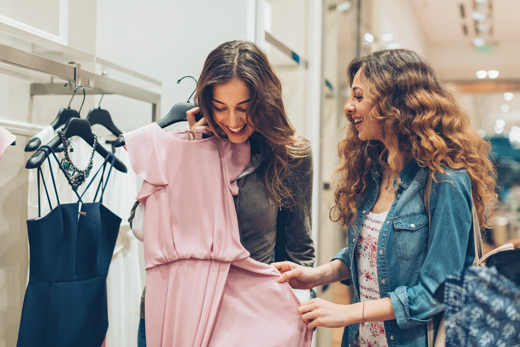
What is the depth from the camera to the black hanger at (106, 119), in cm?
155.7
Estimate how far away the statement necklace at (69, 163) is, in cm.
133.7
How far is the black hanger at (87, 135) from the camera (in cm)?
134.5
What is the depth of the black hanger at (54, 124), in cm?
143.0
